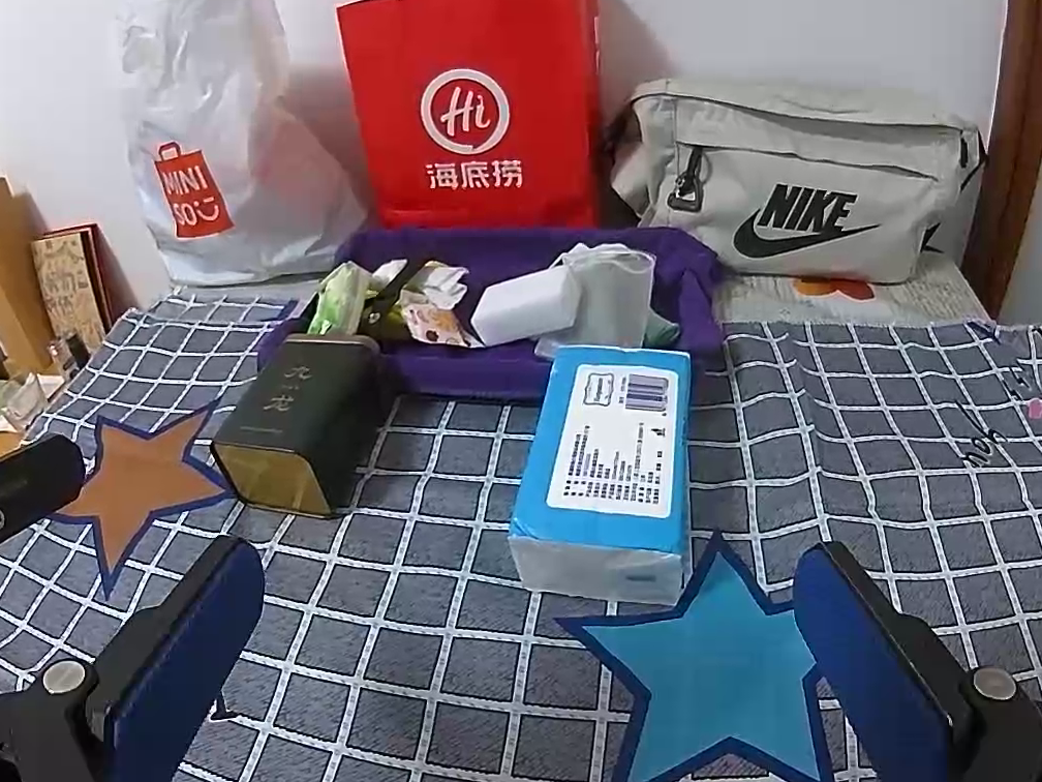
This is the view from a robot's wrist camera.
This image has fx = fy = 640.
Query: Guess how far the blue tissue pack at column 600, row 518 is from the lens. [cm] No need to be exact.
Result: 31 cm
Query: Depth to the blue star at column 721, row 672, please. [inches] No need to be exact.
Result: 11 in
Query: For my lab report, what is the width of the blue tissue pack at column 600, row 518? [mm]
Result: 88 mm
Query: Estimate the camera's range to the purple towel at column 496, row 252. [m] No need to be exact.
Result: 0.62 m
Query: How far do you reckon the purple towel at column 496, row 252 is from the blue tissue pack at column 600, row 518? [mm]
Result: 361 mm
